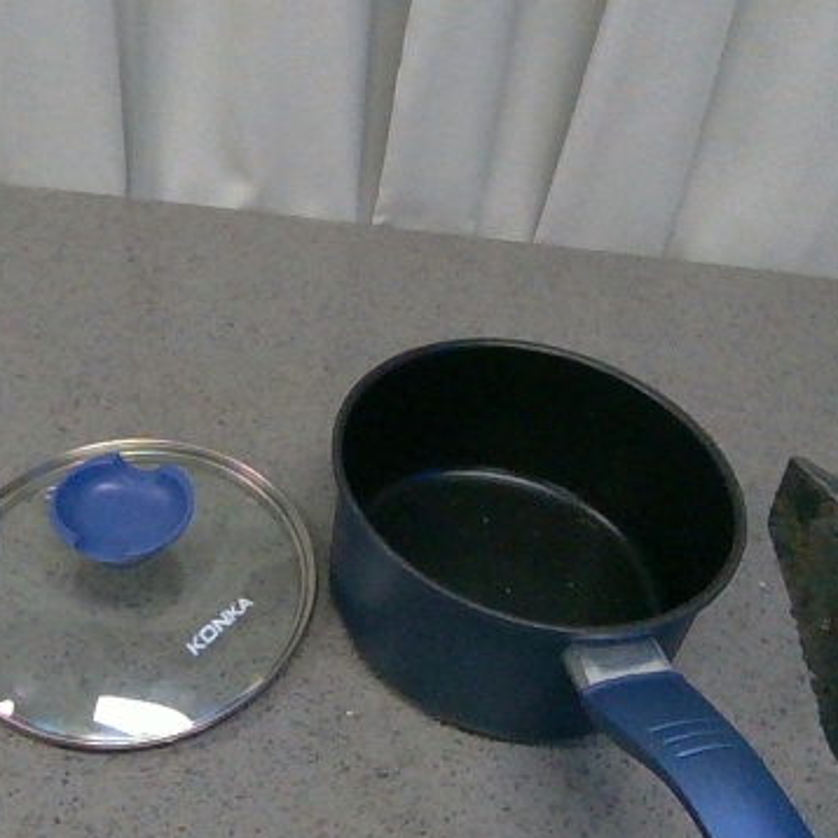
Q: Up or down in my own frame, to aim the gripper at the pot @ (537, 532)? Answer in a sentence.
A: The gripper should go down.
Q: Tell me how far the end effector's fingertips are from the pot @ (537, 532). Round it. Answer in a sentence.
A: The pot sits 39 centimeters from the gripper's fingertips.
